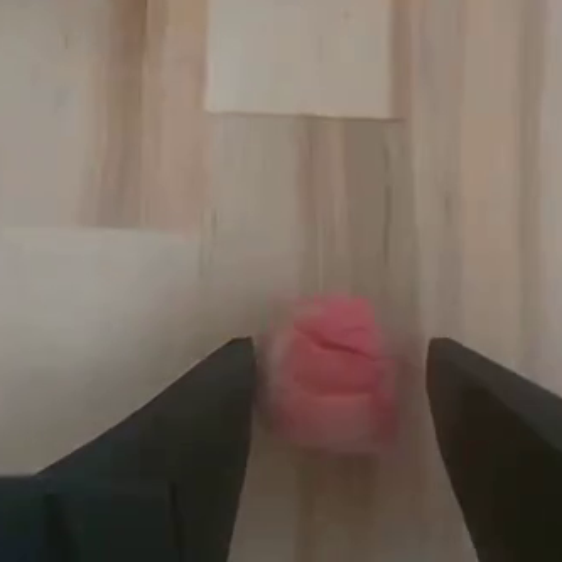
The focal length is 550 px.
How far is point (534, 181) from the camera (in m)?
0.123
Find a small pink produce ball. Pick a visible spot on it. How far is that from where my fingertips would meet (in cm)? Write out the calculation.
Where the fingertips would meet: pixel (349, 356), depth ≈ 10.9 cm
Small pink produce ball: pixel (328, 392), depth ≈ 10.1 cm
Forward = object depth − fingertip depth = 10.1 − 10.9 = -0.8 cm
Right of the fingertips ≈ -0.5 cm
Down from the fingertips ≈ 0.5 cm
Total distance = √(forward² + right² + down²) = √((-0.8)² + (-0.5)² + 0.5²) = 1.1 cm
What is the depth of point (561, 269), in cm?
12.1
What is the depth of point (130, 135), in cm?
11.5
